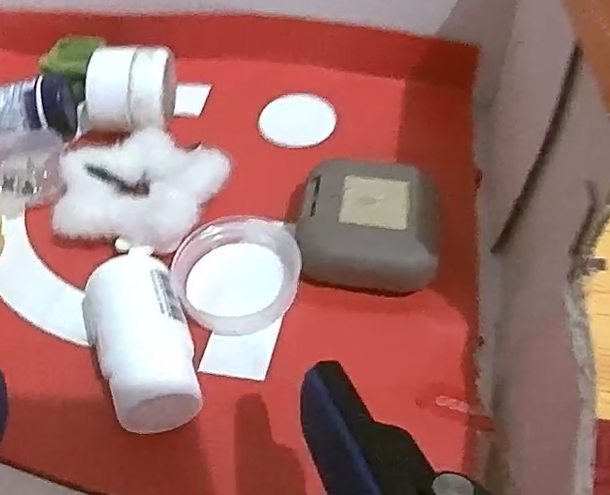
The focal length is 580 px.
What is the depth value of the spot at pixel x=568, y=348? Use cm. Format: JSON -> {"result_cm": 13.3}
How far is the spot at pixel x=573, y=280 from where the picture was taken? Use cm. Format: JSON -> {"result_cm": 14.2}
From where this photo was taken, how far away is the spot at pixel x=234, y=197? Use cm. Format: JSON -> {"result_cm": 21.9}
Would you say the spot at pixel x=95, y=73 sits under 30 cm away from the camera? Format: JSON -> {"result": true}
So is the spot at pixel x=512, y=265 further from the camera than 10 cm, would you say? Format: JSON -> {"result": true}
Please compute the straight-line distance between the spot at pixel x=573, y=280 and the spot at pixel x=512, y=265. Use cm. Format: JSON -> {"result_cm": 5.0}
